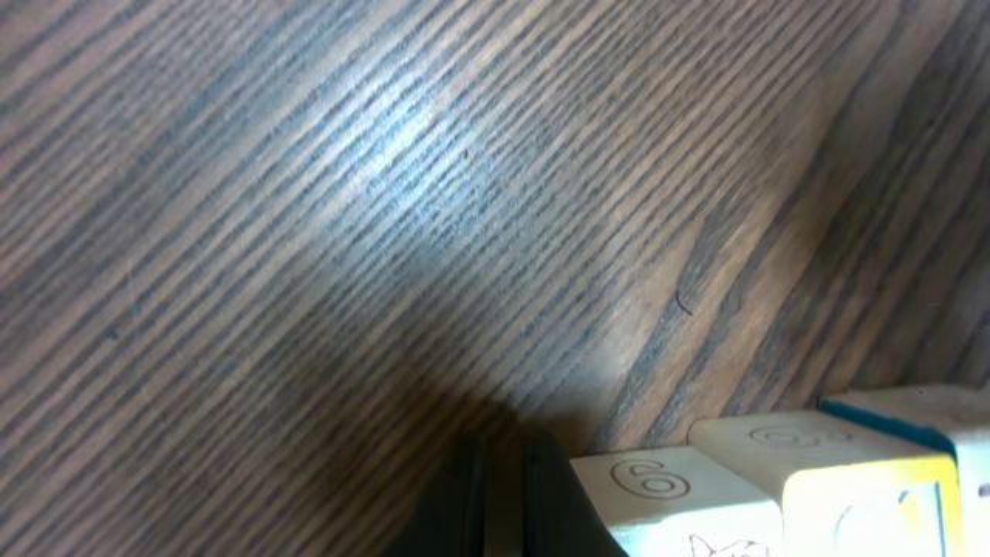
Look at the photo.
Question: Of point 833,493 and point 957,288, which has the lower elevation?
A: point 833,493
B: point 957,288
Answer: B

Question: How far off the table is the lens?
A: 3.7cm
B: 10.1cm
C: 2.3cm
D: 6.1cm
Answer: B

